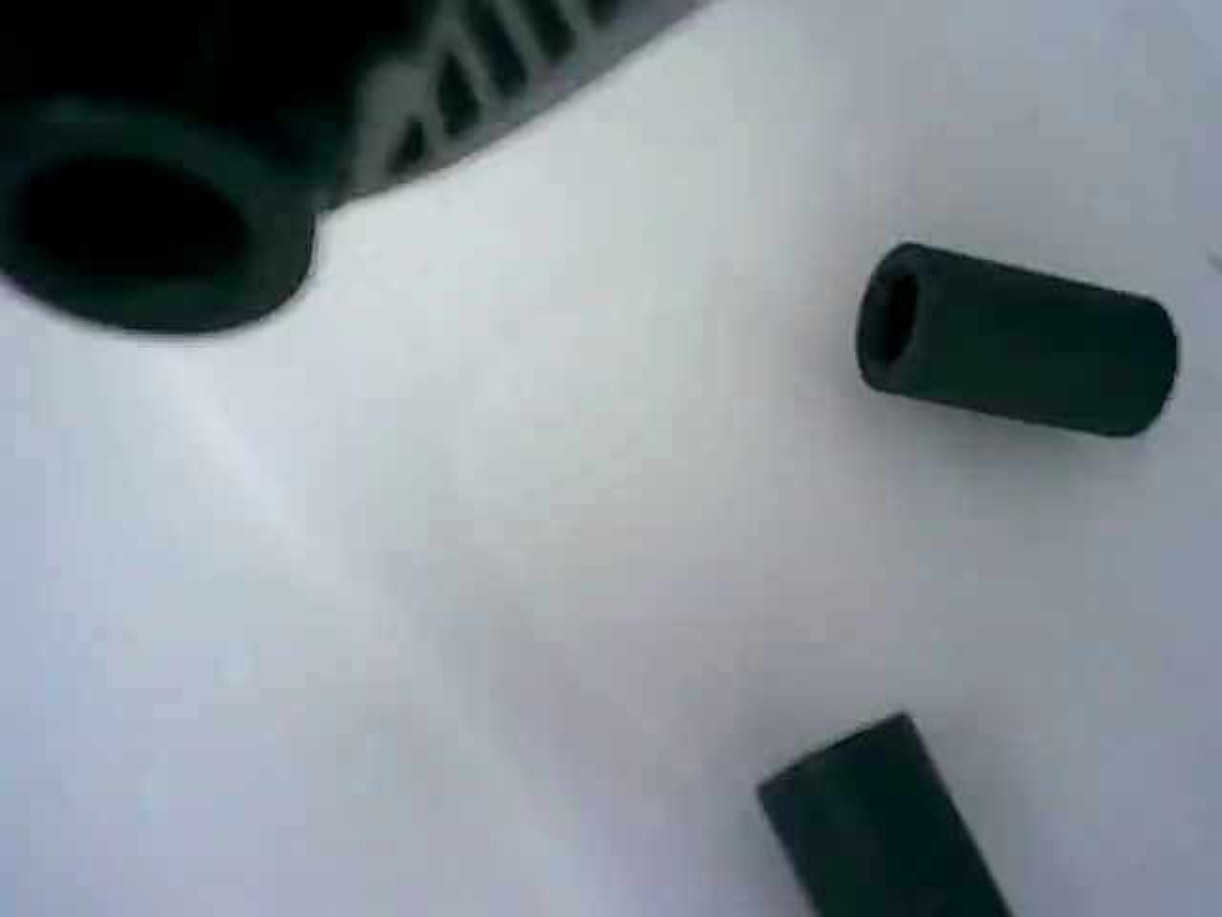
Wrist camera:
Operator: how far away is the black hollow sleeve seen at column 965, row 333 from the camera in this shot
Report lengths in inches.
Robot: Close to 4.1 inches.
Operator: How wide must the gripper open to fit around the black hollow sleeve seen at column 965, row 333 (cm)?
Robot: About 1.8 centimeters across.
